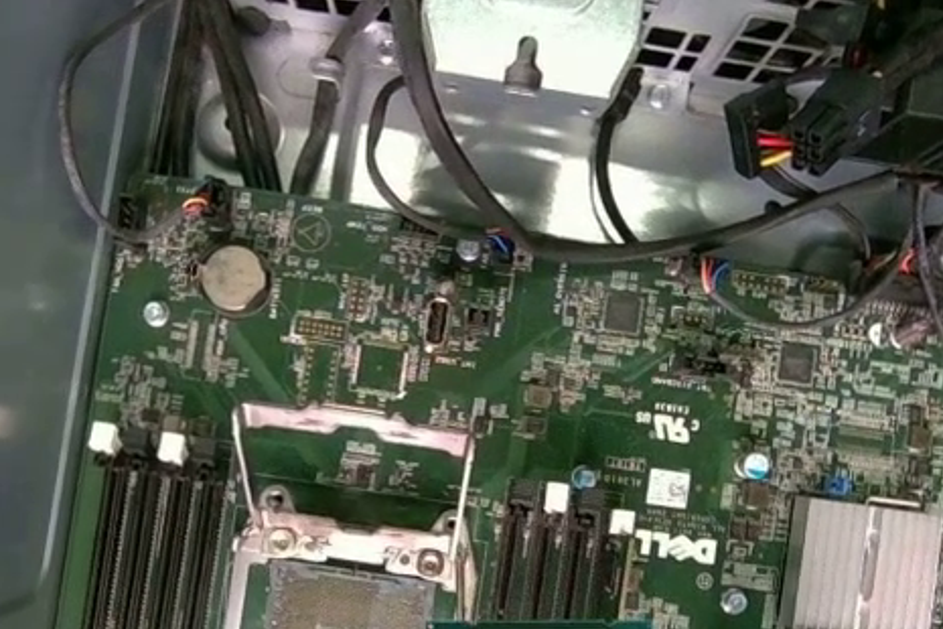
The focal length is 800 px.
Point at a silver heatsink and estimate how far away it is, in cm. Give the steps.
Position in the image: (860, 575)
Endpoints: (787, 563), (936, 581)
Span in pixels = sqrt((936 - 787)^2 + (581 - 563)^2) = 150 px
Actual span ≈ 4.6 cm
Distance = focal length * actual span / span in pixels = 800 * 4.6 / 150 = 24.5 cm
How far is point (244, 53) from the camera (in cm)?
27.2
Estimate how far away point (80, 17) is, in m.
0.216
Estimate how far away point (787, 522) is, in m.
0.257
